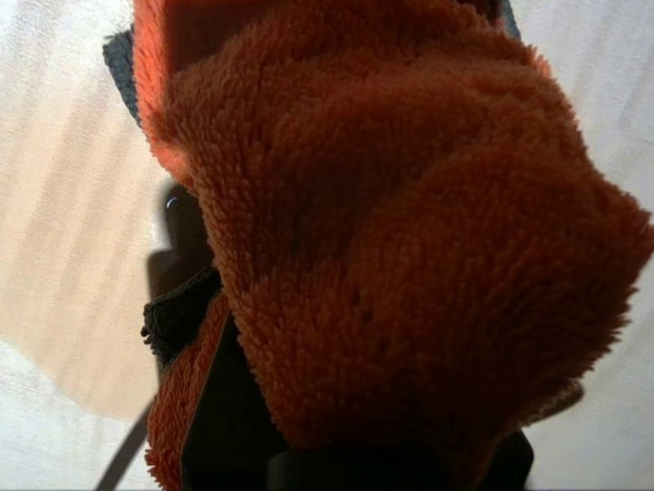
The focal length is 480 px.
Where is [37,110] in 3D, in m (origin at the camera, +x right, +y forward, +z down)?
(-0.073, 0.115, -0.034)

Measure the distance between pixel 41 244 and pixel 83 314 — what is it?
24 mm

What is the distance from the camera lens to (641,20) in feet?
0.378

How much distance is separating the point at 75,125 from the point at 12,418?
103 millimetres

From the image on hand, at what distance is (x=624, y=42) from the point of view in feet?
0.383

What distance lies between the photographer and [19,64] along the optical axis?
0.363 ft

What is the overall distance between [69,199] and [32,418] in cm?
8.0

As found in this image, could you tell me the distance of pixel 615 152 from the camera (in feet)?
0.416

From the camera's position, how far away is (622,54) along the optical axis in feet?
0.386

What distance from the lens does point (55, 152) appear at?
119mm

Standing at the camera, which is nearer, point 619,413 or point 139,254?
point 139,254

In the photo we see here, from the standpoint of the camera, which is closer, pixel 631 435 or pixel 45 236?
pixel 45 236

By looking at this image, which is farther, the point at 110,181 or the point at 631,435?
the point at 631,435

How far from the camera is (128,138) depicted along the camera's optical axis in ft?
0.389

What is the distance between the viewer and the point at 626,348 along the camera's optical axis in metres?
0.151

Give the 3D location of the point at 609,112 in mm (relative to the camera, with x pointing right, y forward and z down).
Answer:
(69, 123, -33)

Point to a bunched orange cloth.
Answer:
(378, 217)

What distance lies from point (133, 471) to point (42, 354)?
5.5 centimetres
